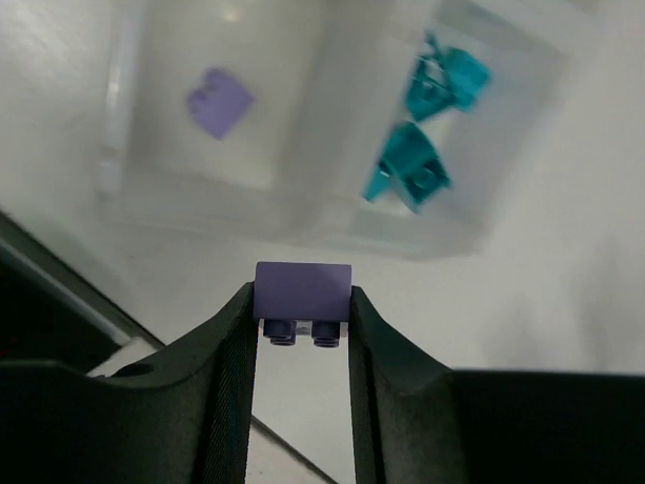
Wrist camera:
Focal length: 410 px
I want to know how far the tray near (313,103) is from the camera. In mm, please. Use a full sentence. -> From the lens, the tray near (313,103) is about 259 millimeters away.
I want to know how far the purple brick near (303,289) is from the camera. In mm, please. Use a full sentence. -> From the lens, the purple brick near (303,289) is about 137 millimeters away.
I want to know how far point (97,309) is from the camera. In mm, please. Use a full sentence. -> From the lens, point (97,309) is about 296 millimeters away.
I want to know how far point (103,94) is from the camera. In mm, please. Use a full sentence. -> From the lens, point (103,94) is about 233 millimeters away.
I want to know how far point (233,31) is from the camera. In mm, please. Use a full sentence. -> From the lens, point (233,31) is about 237 millimeters away.
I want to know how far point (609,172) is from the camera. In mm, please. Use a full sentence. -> From the lens, point (609,172) is about 409 millimeters away.
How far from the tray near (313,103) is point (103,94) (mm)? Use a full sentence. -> The segment joining point (103,94) and the tray near (313,103) has a length of 122 millimeters.
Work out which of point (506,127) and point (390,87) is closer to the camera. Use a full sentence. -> Weighing point (506,127) against point (390,87) for camera distance, the nearer is point (390,87).
